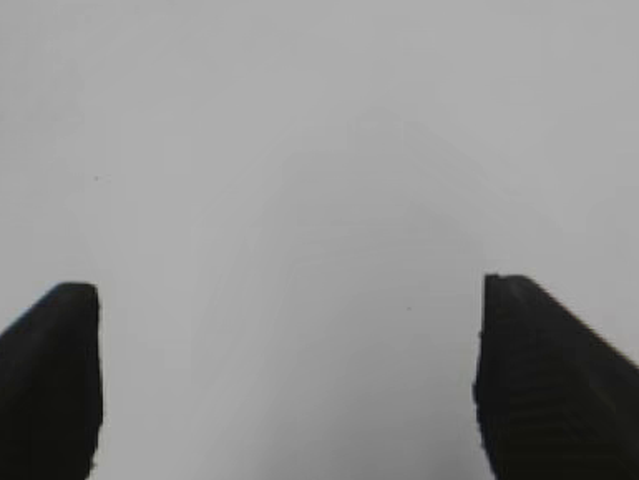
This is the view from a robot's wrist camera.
Input: Pixel (x=302, y=249) — depth?
a) 27.6 centimeters
b) 40.2 centimeters
c) 19.0 centimeters
d) 13.1 centimeters
Output: b
Input: Estimate the camera's range to pixel (x=512, y=321).
a) 3.5 centimeters
b) 7.3 centimeters
c) 5.1 centimeters
d) 10.6 centimeters
Output: d
Input: need distance pixel (x=480, y=457) to pixel (x=188, y=165)
a) 44.4 centimeters
b) 20.2 centimeters
Output: b
Input: Pixel (x=188, y=165) vs pixel (x=480, y=457): is the first one farther from the camera?
a) No
b) Yes
Output: b
Input: What distance is there between pixel (x=462, y=103) and pixel (x=512, y=321)?
a) 56.3 centimeters
b) 36.0 centimeters
Output: b
